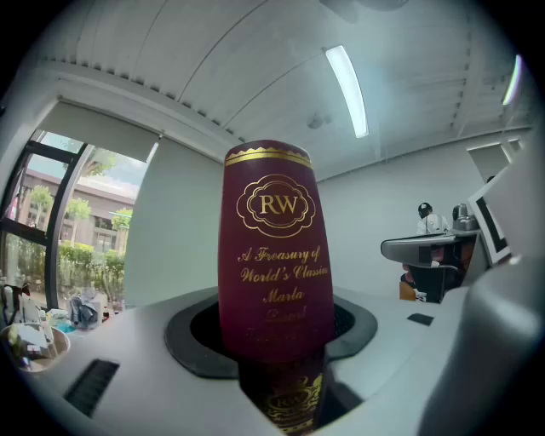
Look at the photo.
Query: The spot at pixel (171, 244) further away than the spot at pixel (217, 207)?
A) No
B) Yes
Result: A
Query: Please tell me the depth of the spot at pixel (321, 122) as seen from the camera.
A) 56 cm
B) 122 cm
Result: B
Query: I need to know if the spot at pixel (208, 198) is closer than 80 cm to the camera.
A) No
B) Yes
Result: A
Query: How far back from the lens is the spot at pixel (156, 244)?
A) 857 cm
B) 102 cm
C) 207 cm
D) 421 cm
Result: B
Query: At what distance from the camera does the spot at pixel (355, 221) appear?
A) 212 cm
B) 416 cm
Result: A
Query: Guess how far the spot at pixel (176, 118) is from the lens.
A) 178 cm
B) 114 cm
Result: B
